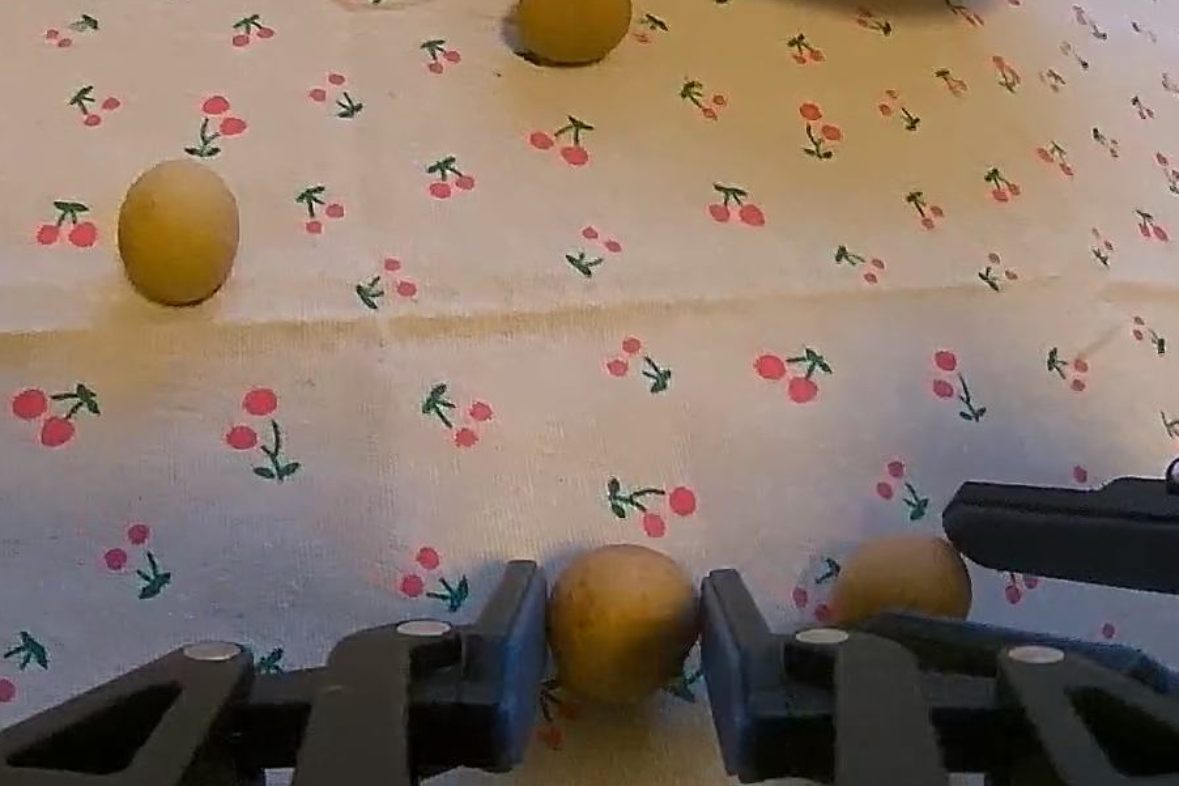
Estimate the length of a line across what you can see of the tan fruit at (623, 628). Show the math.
Actual size ≈ 2.6 cm
Endpoints: (623, 546), (623, 704)
Size in the image = 704 − 546 = 158 px
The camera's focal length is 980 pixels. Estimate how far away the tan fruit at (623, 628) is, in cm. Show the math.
Distance = focal length × actual size ÷ size in the image = 980 × 2.6 ÷ 158 = 16.1 cm
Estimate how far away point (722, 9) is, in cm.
26.9
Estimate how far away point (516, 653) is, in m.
0.118
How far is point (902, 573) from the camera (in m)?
0.170
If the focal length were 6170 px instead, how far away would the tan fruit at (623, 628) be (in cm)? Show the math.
Distance = focal length × actual size ÷ size in the image = 6170 × 2.6 ÷ 158 = 101.5 cm
